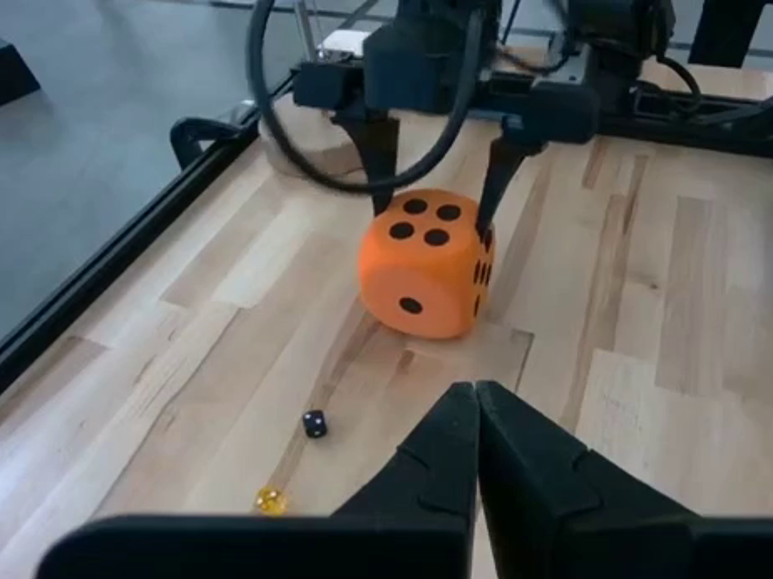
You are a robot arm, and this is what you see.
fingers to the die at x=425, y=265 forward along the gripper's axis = 23.6 cm
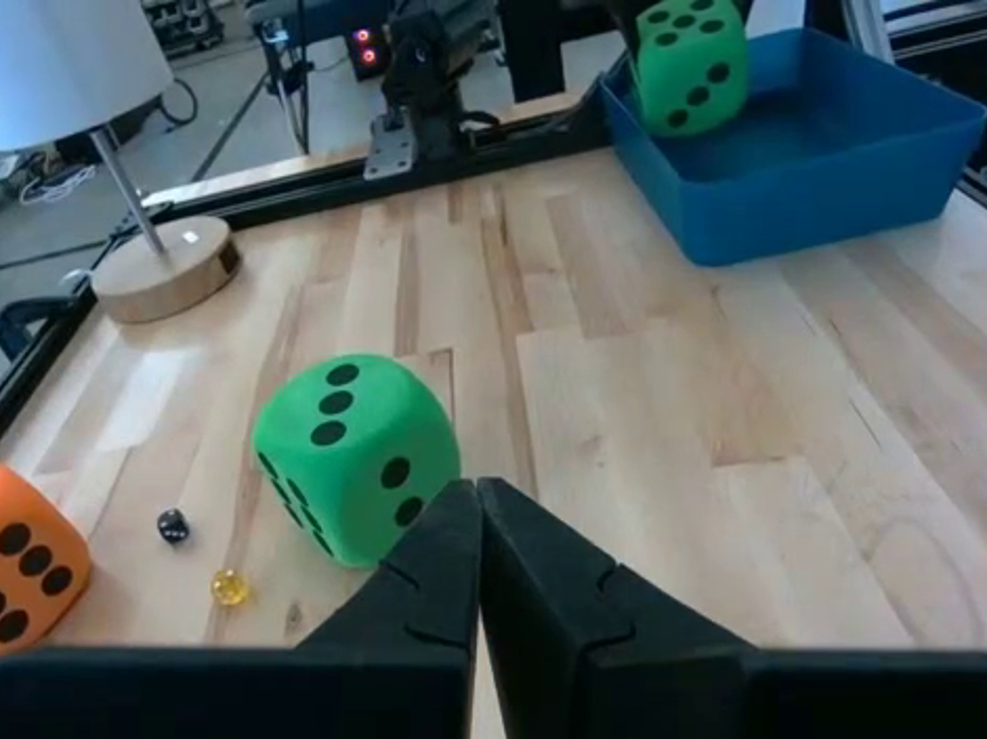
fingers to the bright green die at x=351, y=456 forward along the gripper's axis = 17.6 cm
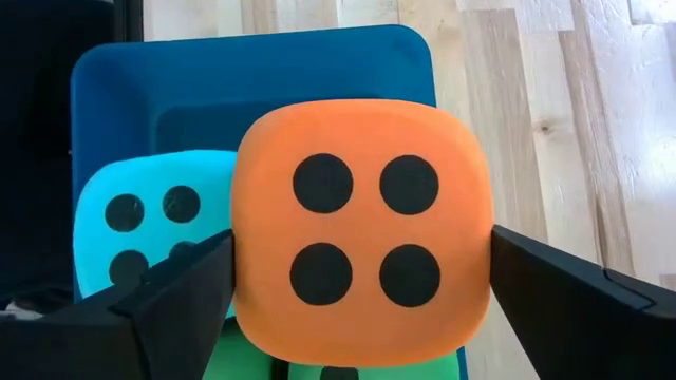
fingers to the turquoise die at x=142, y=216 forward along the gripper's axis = 4.1 cm
